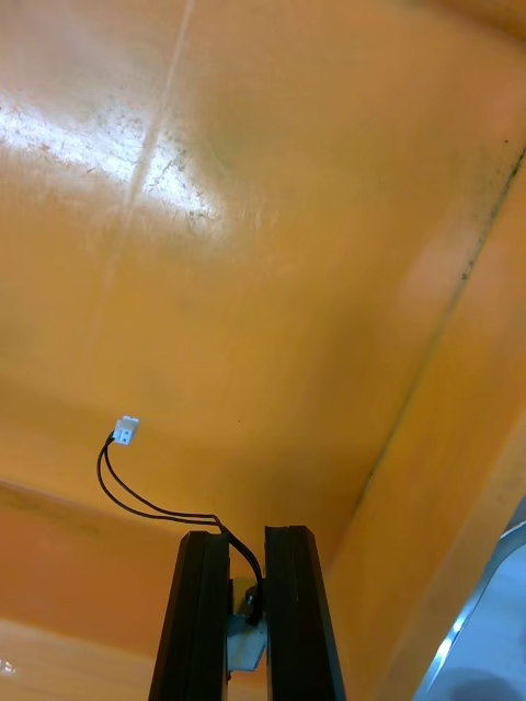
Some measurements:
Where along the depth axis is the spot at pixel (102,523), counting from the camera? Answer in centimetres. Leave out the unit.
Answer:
21.8
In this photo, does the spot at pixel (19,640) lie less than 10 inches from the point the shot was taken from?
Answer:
Yes
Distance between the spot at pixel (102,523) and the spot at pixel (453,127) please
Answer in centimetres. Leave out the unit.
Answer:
24.8
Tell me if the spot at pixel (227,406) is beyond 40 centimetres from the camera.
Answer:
No
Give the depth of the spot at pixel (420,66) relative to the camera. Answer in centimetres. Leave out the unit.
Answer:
17.8
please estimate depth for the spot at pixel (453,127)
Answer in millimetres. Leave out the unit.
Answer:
183
